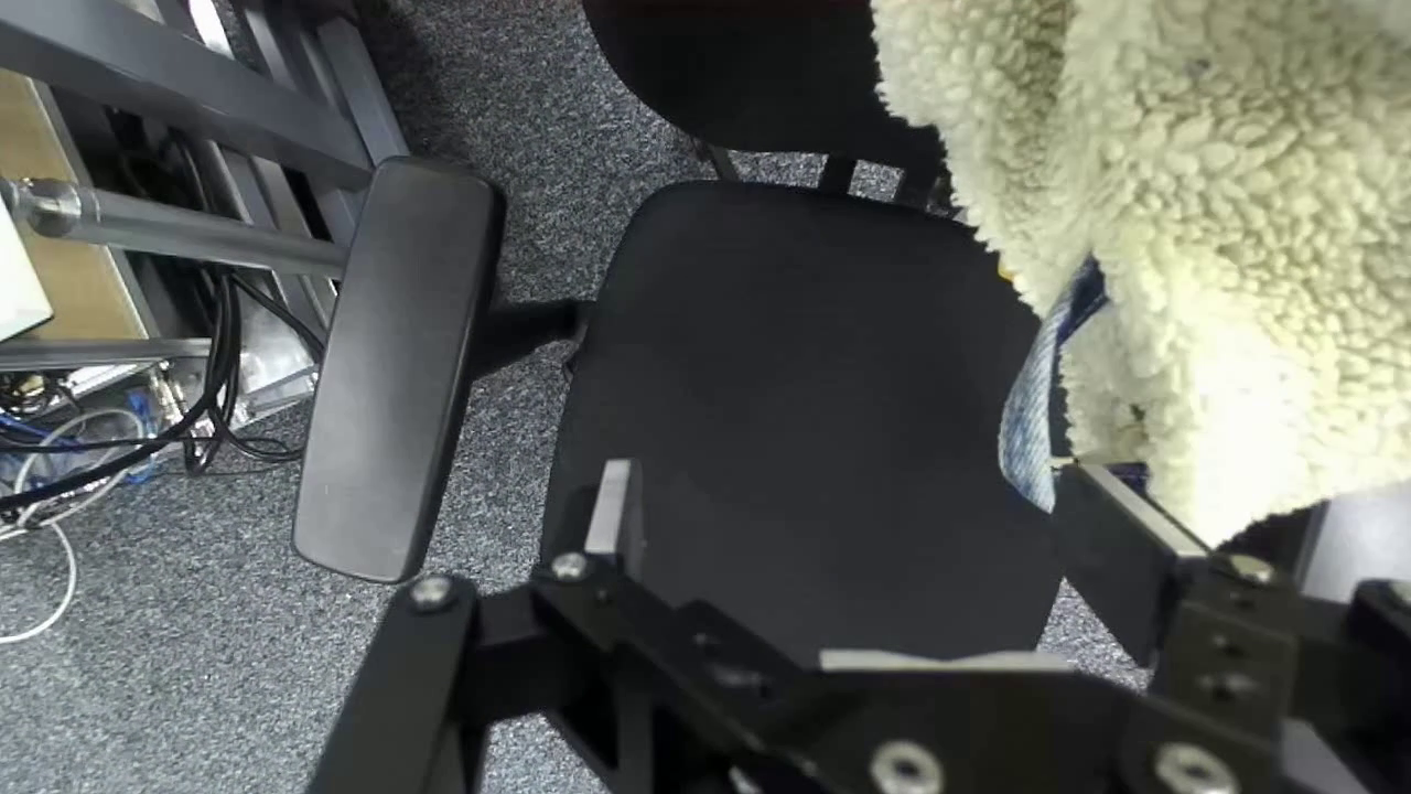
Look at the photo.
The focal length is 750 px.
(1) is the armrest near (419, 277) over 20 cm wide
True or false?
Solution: false
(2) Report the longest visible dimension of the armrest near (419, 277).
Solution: 23.6 cm
